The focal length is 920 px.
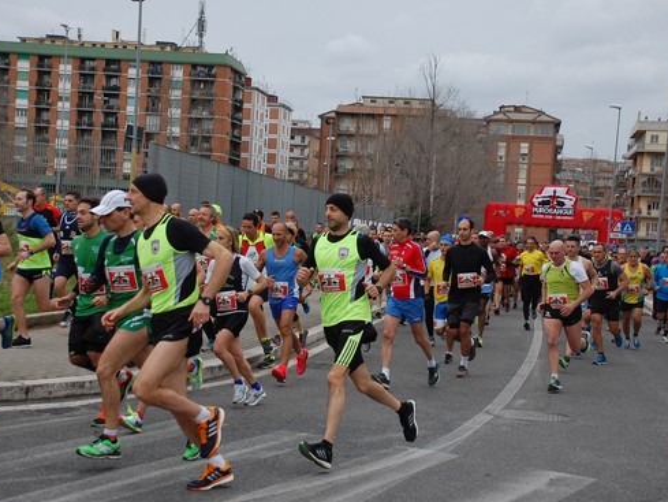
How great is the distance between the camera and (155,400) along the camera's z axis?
5.86 metres

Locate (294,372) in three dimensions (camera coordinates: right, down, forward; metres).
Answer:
(-0.51, 1.55, 11.83)

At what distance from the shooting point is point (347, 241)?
295 inches

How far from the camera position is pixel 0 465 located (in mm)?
6220

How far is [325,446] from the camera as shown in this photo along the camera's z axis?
642 centimetres

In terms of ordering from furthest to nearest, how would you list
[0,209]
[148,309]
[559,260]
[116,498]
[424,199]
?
[424,199]
[0,209]
[559,260]
[148,309]
[116,498]

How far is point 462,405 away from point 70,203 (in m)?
6.93

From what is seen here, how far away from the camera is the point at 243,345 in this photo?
44.5ft

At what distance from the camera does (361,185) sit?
57579 millimetres

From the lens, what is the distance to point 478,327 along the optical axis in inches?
637

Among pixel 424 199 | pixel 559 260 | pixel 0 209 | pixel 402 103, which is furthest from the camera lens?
pixel 402 103

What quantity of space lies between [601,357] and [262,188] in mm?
17739

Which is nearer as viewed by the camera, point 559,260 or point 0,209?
point 559,260

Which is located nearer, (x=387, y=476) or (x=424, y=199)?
(x=387, y=476)

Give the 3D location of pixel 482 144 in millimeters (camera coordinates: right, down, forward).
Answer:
(9778, -6998, 60852)

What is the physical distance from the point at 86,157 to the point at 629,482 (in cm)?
2595

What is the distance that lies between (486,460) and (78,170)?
25.0 metres

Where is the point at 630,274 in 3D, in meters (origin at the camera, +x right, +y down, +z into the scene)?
(5.98, 0.47, 18.72)

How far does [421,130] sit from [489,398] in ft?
147

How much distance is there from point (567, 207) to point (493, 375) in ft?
116

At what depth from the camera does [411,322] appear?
11.7 meters

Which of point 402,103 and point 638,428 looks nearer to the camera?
point 638,428

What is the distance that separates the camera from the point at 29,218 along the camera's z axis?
11435mm
